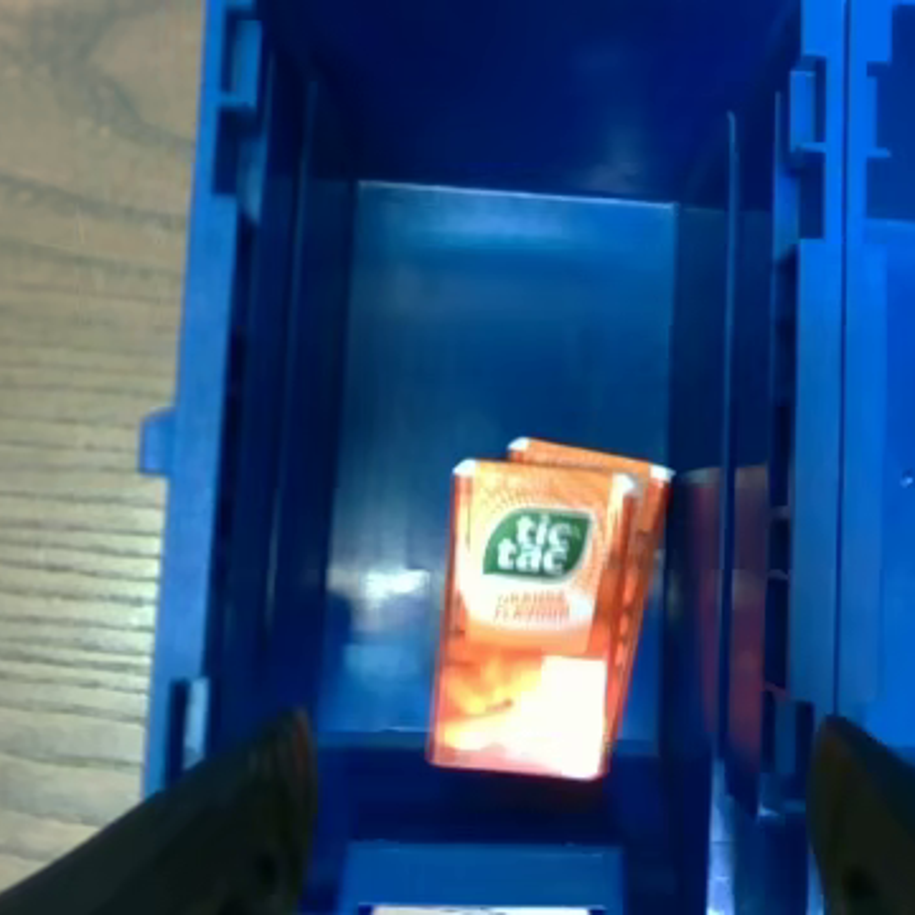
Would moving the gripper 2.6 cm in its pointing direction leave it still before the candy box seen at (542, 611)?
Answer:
Yes
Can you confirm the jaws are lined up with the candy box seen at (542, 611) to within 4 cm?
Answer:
Yes
